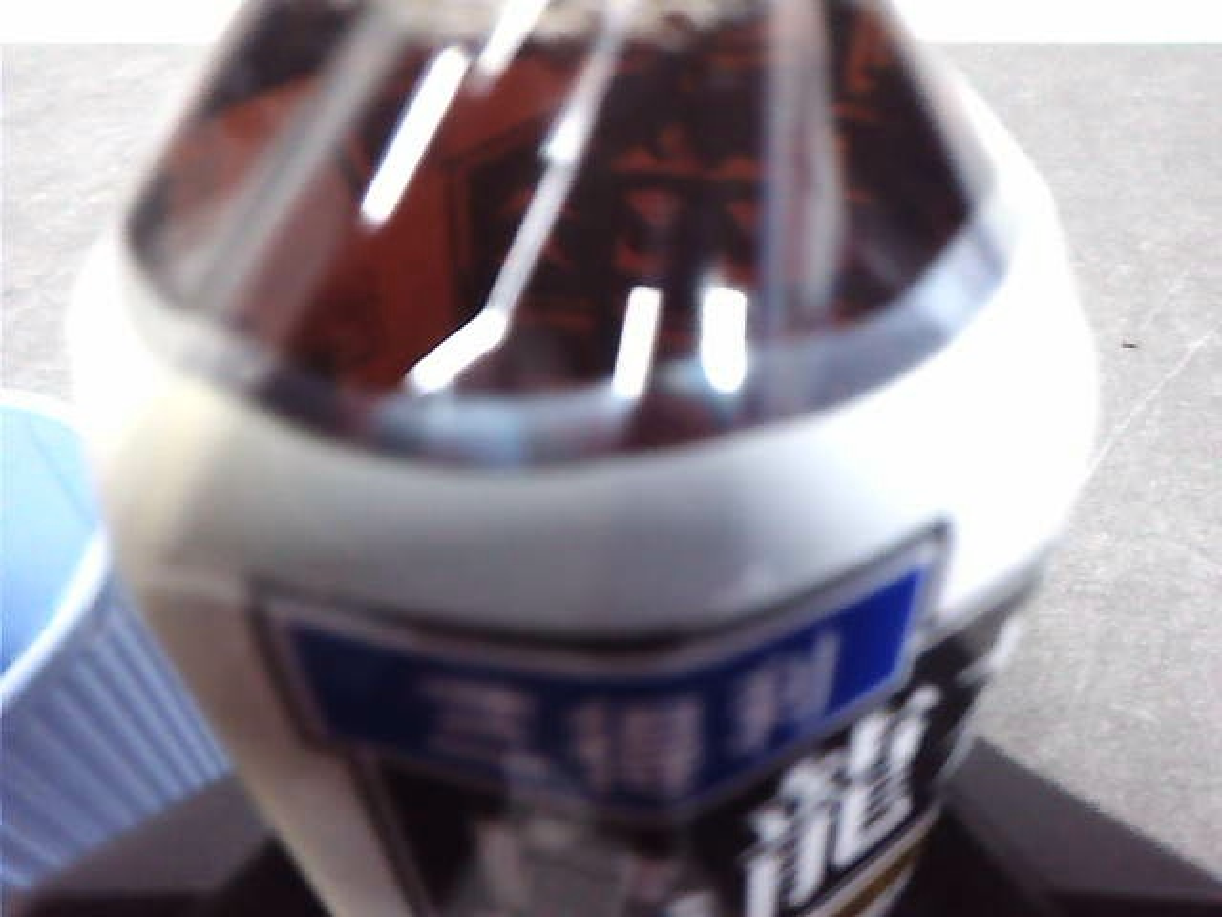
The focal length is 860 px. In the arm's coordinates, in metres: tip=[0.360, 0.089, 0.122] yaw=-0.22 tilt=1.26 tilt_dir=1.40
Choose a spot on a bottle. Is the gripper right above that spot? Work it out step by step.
Bottle: at (613, 476)
Where the gripper would land: (633, 662)
Error right in the picture ≈ 0.001 m
Error up in the picture ≈ 0.008 m
Picture right, in the arm's axes = (cos(yaw), sin(yaw)) = (cos(-0.22), sin(-0.22)) = (0.976, -0.218)
Picture up, in the arm's axes = (-sin(yaw), cos(yaw)) = (0.218, 0.976)
Move = error right × picture right + error up × picture up = 0.001 × (0.976, -0.218) + 0.008 × (0.218, 0.976) = (0.003, 0.008) m
Goal = tip + move = (0.360, 0.089) + (0.003, 0.008) = (0.363, 0.097) m
Distance to move = √(0.003² + 0.008²) = 0.009 m
Lined up (within 0.02 m)? 0.009 < 0.02, so yes
